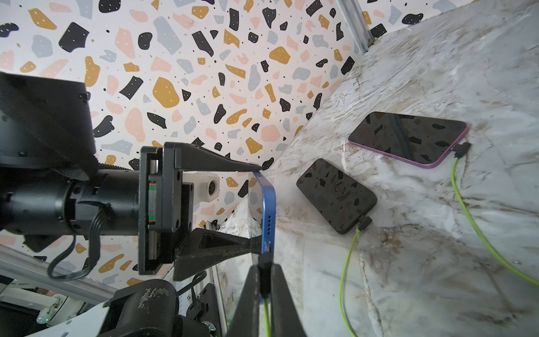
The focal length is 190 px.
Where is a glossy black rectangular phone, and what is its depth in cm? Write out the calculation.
Location: (343, 200)
Edge pixels: (317, 210), (351, 177)
Span in the image = sqrt((351 - 317)^2 + (210 - 177)^2) = 47 px
Real span ≈ 7.2 cm
Distance from the camera = focal length * real span / span in the image = 190 * 7.2 / 47 = 29.1 cm
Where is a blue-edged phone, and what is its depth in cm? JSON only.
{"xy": [264, 212], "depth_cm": 10.8}
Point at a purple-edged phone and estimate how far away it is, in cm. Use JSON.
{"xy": [416, 139], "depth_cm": 26.1}
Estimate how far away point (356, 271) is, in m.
0.218
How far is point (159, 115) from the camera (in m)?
0.474
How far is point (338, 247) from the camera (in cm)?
25.1
